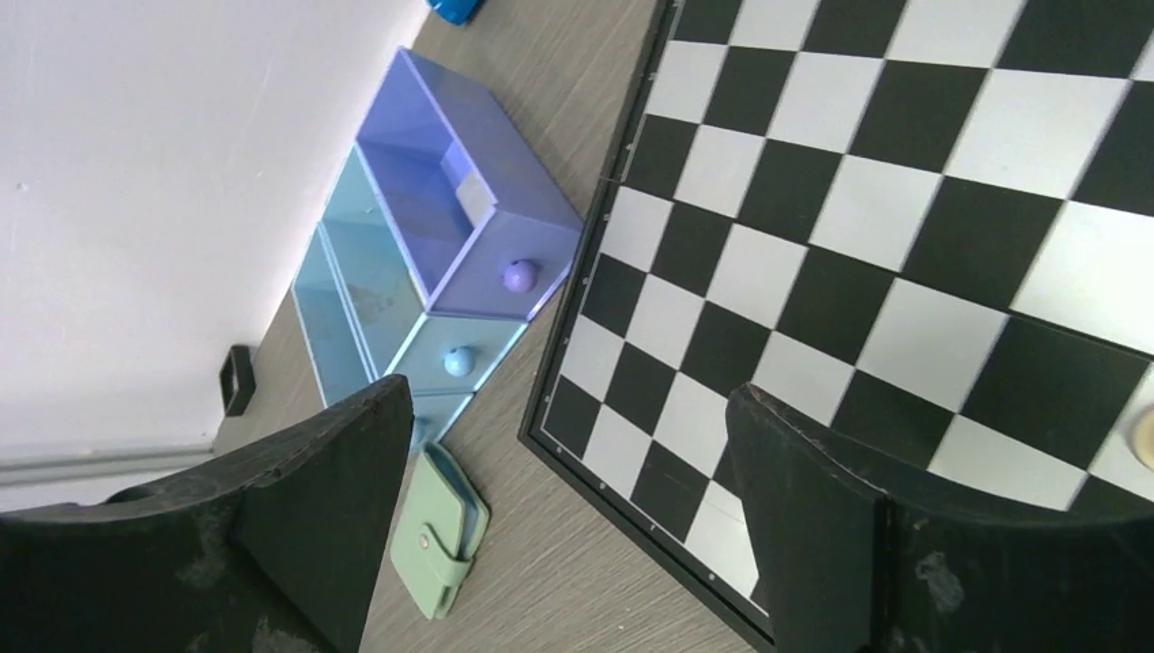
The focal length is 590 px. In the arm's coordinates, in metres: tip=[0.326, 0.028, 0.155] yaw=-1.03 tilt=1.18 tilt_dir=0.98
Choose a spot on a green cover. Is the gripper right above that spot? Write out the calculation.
Green cover: pixel (442, 523)
Spot straight below the gripper: (794, 395)
Gap right in the image ≈ -0.248 m
Gap up in the image ≈ -0.087 m
Image right, in the arm's axes = (cos(yaw), sin(yaw)) = (cos(-1.03), sin(-1.03)) = (0.515, -0.857)
Image up, in the arm's axes = (-sin(yaw), cos(yaw)) = (0.857, 0.515)
Move = gap right × image right + gap up × image up = -0.248 × (0.515, -0.857) + (-0.087) × (0.857, 0.515) = (-0.202, 0.168) m
Goal = tip + move = (0.326, 0.028) + (-0.202, 0.168) = (0.124, 0.196) m
Distance to move = √((-0.202)² + 0.168²) = 0.263 m
Lined up (within 0.02 m)? 0.263 ≥ 0.02, so no
